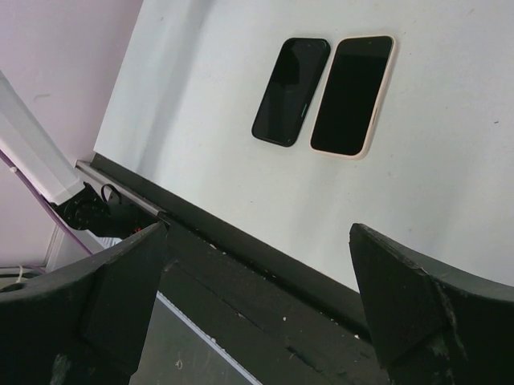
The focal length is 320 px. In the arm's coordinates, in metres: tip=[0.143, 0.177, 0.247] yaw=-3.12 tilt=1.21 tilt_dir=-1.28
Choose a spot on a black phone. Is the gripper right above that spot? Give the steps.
Black phone: pixel (291, 91)
Where the gripper would land: (388, 251)
Gap right in the image ≈ -0.100 m
Gap up in the image ≈ 0.217 m
Image right, in the arm's axes = (cos(yaw), sin(yaw)) = (cos(-3.12), sin(-3.12)) = (-1.000, -0.022)
Image up, in the arm's axes = (-sin(yaw), cos(yaw)) = (0.022, -1.000)
Move = gap right × image right + gap up × image up = -0.100 × (-1.000, -0.022) + 0.217 × (0.022, -1.000) = (0.105, -0.215) m
Goal = tip + move = (0.143, 0.177) + (0.105, -0.215) = (0.248, -0.038) m
Distance to move = √(0.105² + (-0.215)²) = 0.239 m
Lined up (within 0.02 m)? 0.239 ≥ 0.02, so no
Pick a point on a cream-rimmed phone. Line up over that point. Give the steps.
Cream-rimmed phone: pixel (352, 94)
Where the gripper would land: (388, 251)
Gap right in the image ≈ -0.019 m
Gap up in the image ≈ 0.184 m
Image right, in the arm's axes = (cos(yaw), sin(yaw)) = (cos(-3.12), sin(-3.12)) = (-1.000, -0.022)
Image up, in the arm's axes = (-sin(yaw), cos(yaw)) = (0.022, -1.000)
Move = gap right × image right + gap up × image up = -0.019 × (-1.000, -0.022) + 0.184 × (0.022, -1.000) = (0.023, -0.184) m
Goal = tip + move = (0.143, 0.177) + (0.023, -0.184) = (0.166, -0.007) m
Distance to move = √(0.023² + (-0.184)²) = 0.185 m
Lined up already (within 0.02 m)? 0.185 ≥ 0.02, so no
